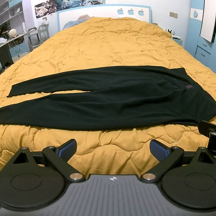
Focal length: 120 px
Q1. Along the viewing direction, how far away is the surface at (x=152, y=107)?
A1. I'd say 313 mm.

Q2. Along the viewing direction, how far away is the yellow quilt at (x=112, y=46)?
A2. I'd say 896 mm.

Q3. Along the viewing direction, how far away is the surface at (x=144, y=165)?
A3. I'd say 220 mm.

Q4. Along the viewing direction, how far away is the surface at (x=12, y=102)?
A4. I'd say 440 mm.

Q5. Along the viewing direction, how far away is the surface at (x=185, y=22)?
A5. I'd say 1720 mm.

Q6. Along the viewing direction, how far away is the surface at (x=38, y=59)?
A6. I'd say 786 mm.

